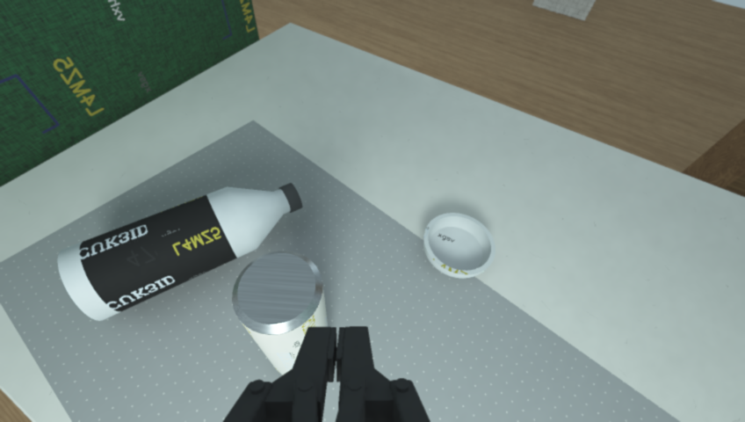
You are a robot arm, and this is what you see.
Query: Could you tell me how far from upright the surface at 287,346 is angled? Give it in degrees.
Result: around 0 degrees
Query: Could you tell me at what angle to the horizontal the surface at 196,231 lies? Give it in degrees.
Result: around 30 degrees
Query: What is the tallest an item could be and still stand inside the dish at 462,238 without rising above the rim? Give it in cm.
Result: around 1.6 cm
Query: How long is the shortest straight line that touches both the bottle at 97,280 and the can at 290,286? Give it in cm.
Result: around 7.4 cm
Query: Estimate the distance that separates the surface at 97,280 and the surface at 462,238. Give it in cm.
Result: around 34.3 cm
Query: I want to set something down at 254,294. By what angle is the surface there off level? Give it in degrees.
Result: around 0 degrees
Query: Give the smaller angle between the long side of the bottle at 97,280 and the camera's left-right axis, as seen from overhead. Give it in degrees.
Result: around 33 degrees
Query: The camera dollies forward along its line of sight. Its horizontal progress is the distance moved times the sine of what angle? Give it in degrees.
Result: around 37 degrees
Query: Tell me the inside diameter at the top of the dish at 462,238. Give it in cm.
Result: around 6.8 cm
